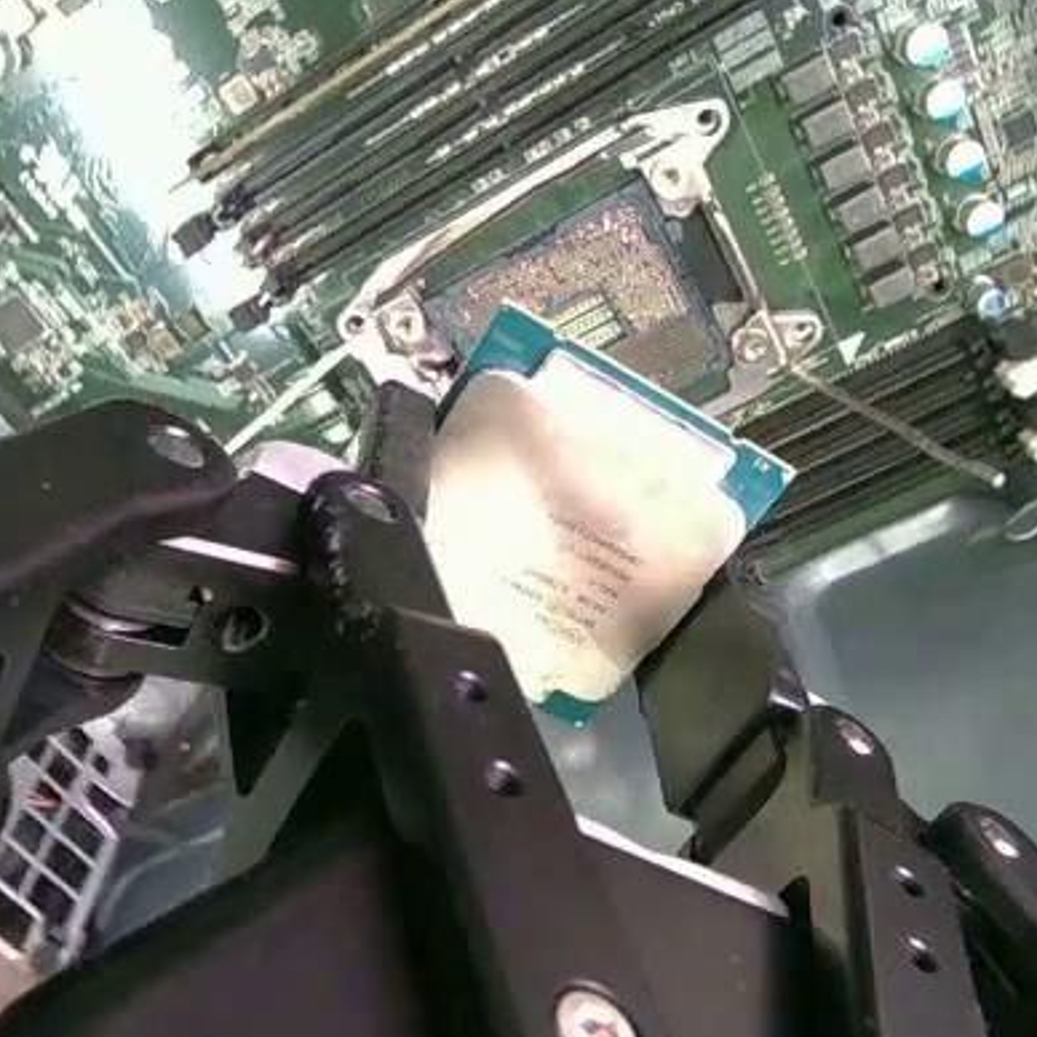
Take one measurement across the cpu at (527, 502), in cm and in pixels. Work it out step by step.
True size ≈ 4.2 cm
Edges: (433, 446), (694, 602)
Size in pixels = sqrt((694 - 433)^2 + (602 - 446)^2) = 304 px
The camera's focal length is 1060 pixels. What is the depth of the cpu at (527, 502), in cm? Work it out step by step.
Distance from the camera = focal length * true size / size in pixels = 1060 * 4.2 / 304 = 14.6 cm
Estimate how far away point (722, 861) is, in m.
0.117
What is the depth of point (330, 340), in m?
0.266
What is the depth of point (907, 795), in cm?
22.5
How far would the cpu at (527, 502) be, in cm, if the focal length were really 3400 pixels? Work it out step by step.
Distance from the camera = focal length * true size / size in pixels = 3400 * 4.2 / 304 = 47.0 cm
